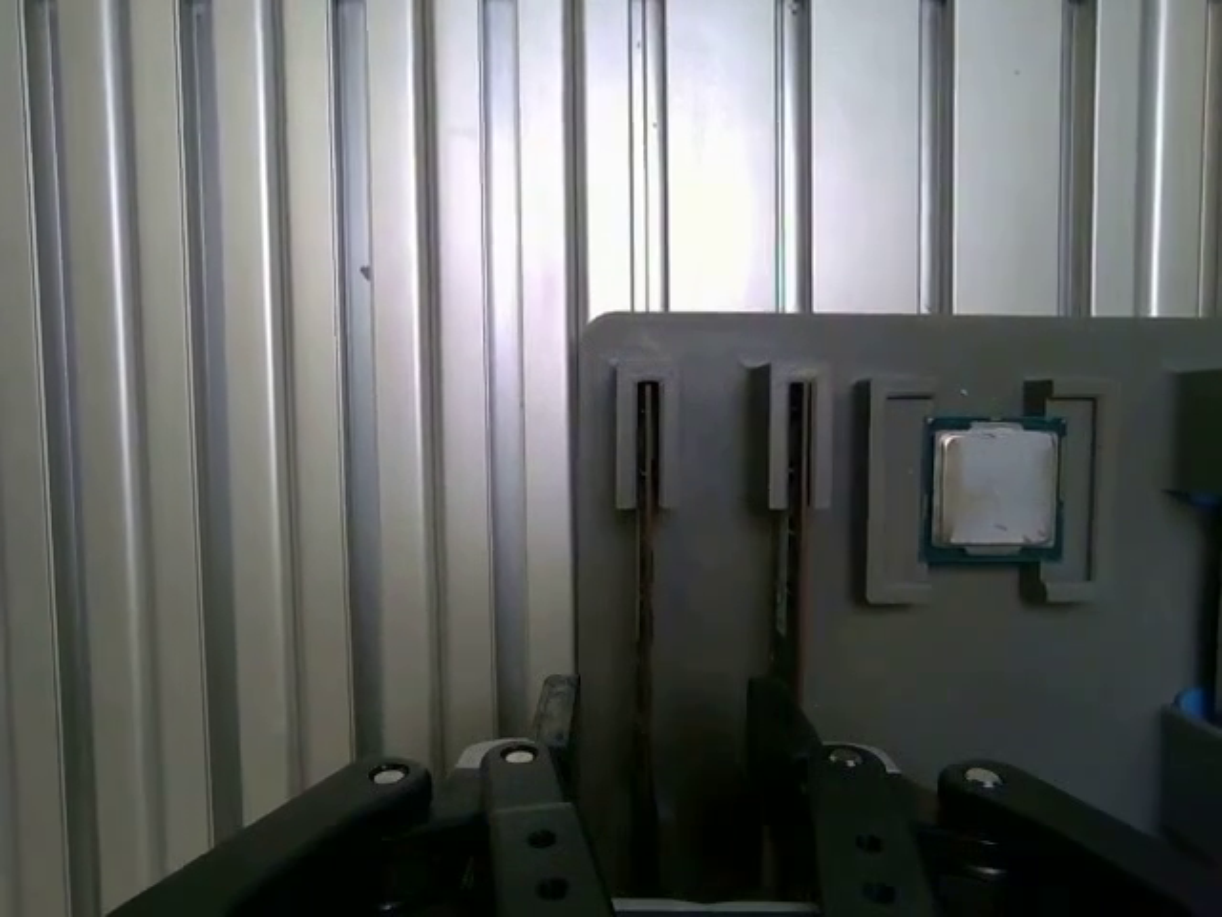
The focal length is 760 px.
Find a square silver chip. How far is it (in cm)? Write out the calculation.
Pixel: (995, 469)
Opposite edges: (995, 423), (995, 553)
Apparent size = 553 − 423 = 130 px
Physical size ≈ 3.3 cm
Depth = focal length × physical size ÷ apparent size = 760 × 3.3 ÷ 130 = 19.3 cm
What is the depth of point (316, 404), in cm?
20.3
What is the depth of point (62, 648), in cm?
20.5
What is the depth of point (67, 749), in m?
0.206
